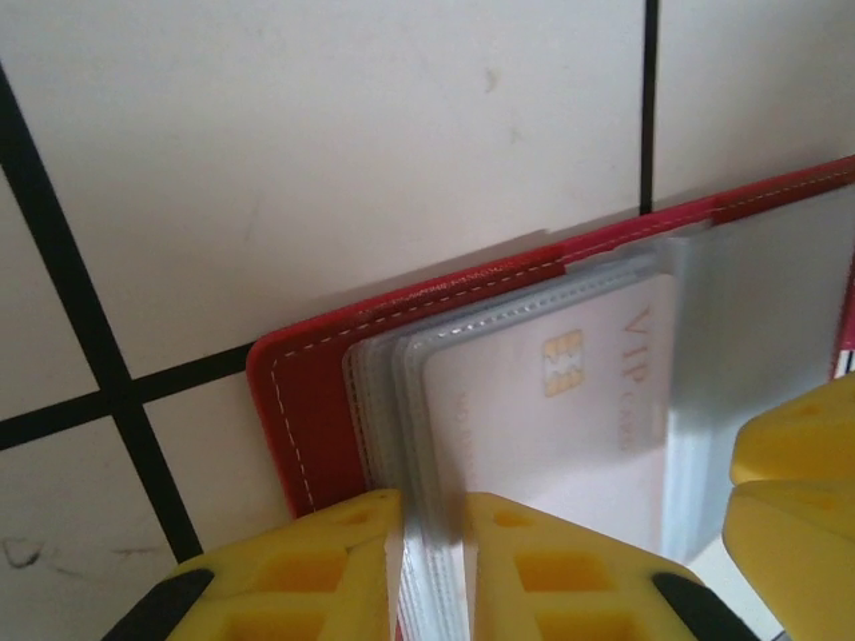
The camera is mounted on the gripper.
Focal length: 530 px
1. Q: in the end effector's frame, how should the end effector translate to align with the card holder at (314, 428) (m)? Number only. Use signs: + is right and up.
[-0.019, 0.021]
